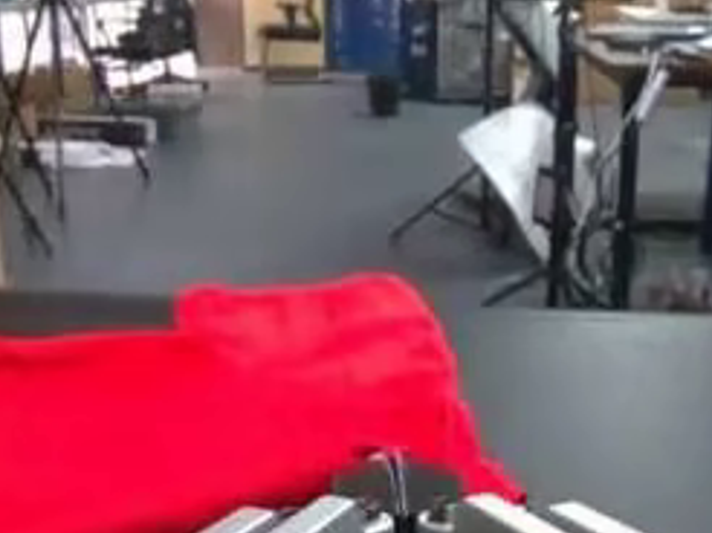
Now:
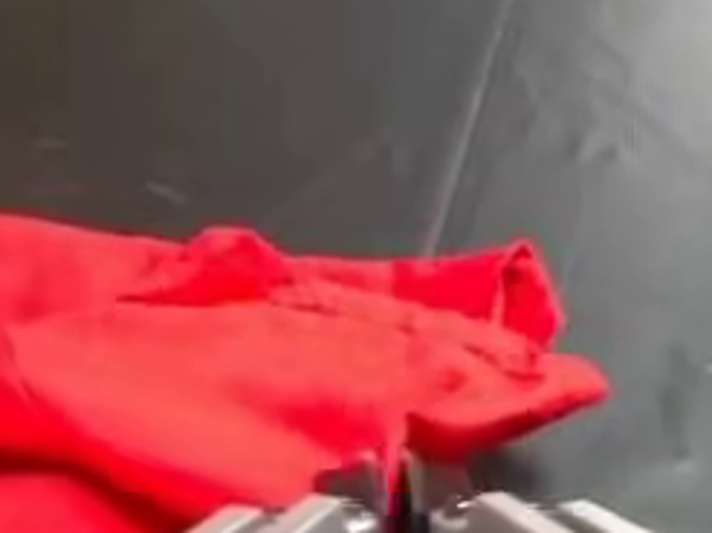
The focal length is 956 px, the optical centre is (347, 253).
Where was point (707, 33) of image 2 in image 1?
[575, 408]
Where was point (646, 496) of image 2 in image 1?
out of view
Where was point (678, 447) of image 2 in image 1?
out of view
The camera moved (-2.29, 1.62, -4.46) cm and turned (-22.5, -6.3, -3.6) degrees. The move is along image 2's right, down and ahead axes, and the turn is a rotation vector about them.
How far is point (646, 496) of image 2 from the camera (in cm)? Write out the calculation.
Same point in image 1: out of view, so can't triangulate
Depth by eye ≈ 26.3 cm
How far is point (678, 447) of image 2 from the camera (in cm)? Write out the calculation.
Same point in image 1: out of view, so can't triangulate
Depth by eye ≈ 27.6 cm
